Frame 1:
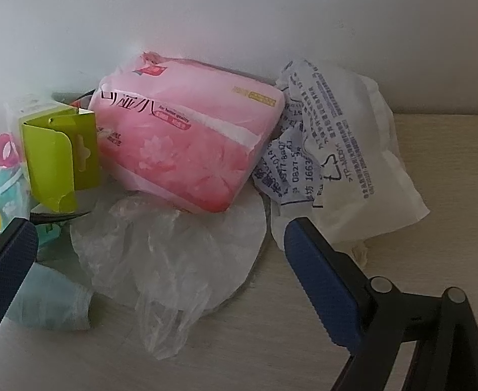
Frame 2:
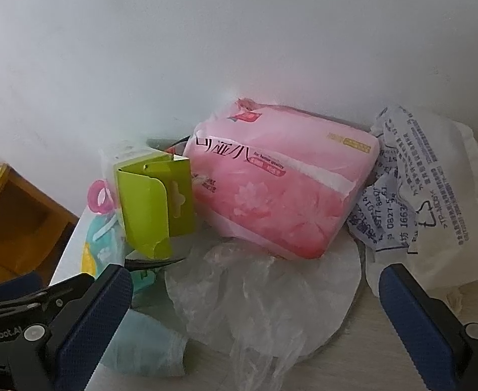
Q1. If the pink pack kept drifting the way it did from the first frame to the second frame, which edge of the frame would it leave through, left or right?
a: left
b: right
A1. b: right

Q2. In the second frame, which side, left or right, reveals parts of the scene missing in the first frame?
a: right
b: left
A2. b: left

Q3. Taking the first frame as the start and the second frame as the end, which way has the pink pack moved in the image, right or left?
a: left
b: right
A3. b: right

